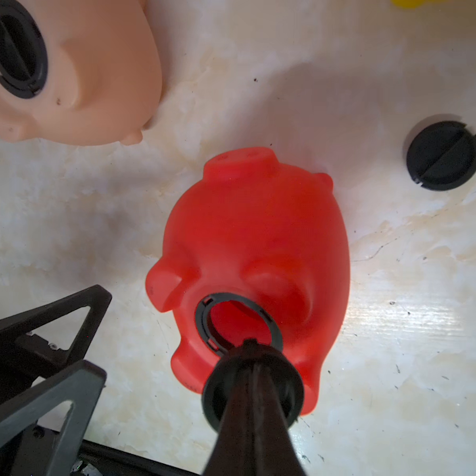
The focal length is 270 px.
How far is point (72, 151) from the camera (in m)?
0.27
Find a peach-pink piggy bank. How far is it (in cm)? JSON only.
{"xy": [96, 83], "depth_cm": 14.3}
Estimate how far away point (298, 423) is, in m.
0.24
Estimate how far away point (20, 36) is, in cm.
14.1
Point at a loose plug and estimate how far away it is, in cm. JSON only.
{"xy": [444, 155], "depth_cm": 15.9}
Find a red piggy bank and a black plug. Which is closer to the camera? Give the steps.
Red piggy bank: at (253, 230), depth ~ 11.1 cm
Black plug: at (217, 398), depth ~ 9.0 cm
Depths: 9.0 < 11.1
Answer: black plug
